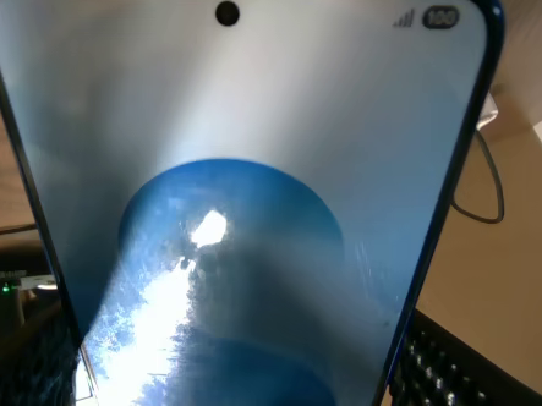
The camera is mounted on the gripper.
gripper-frame in-plane end effector move to the phone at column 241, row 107 (inches; use signs: + is right and down) = [0.1, -2.2]
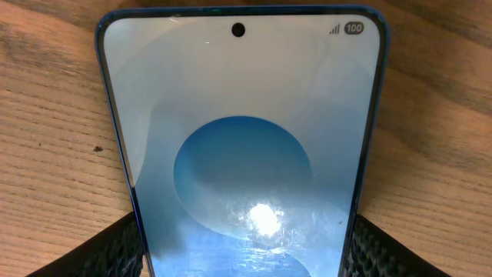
gripper-frame in-plane end effector move to the phone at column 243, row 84 (inches; use signs: + is right and down) = [0.0, -2.2]
